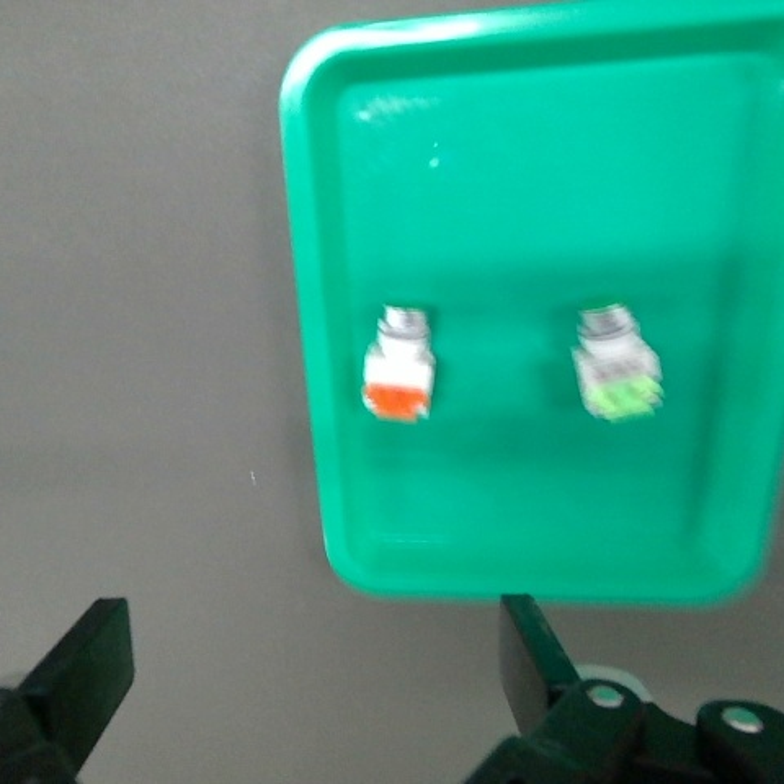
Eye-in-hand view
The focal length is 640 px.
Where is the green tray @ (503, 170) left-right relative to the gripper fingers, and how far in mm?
right: 87 mm
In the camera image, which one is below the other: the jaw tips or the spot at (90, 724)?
the spot at (90, 724)
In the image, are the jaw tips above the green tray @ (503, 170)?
nope
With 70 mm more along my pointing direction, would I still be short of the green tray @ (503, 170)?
yep
